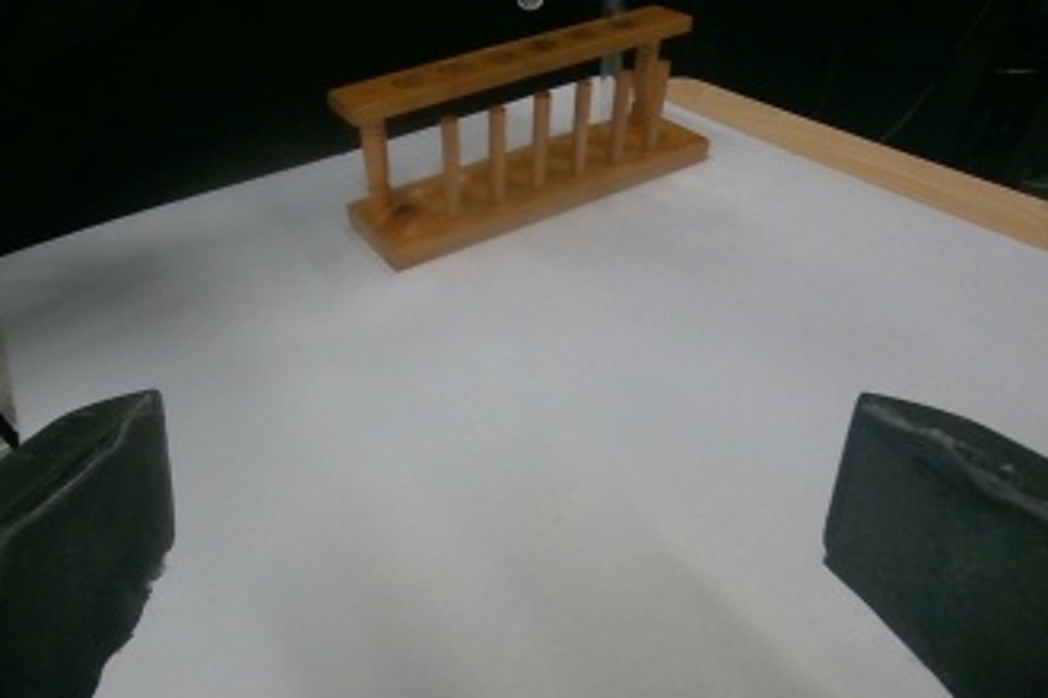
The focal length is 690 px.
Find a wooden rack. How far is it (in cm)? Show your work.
Location: (449, 210)
Opposite edges: (501, 44), (546, 213)
Size in pixels = √((546 − 501)² + (213 − 44)²) = 175 px
Actual size ≈ 10.1 cm
Distance = focal length × actual size ÷ size in pixels = 690 × 10.1 ÷ 175 = 39.8 cm
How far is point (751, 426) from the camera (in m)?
0.288
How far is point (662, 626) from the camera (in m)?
0.227
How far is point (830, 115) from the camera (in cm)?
135.2
